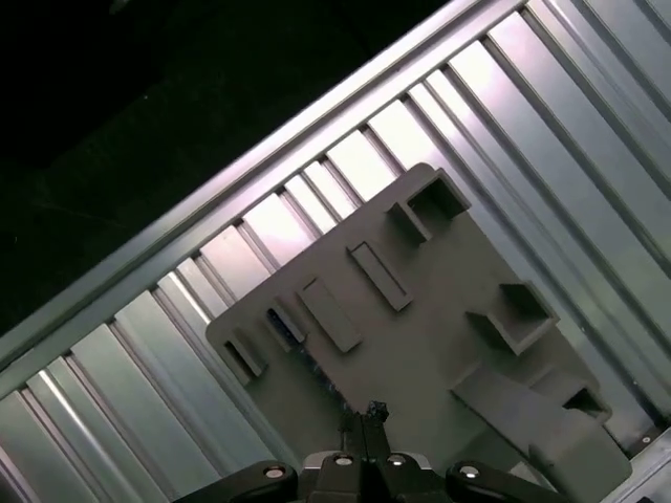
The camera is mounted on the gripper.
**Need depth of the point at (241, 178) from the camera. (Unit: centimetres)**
31.1 cm

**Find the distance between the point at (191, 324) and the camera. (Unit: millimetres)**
305 mm

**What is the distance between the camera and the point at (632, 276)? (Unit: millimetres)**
313 mm

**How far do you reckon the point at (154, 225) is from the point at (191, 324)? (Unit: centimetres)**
7.8 cm

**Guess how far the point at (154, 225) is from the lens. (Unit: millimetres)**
307 mm

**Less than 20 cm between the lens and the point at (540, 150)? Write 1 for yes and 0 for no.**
0

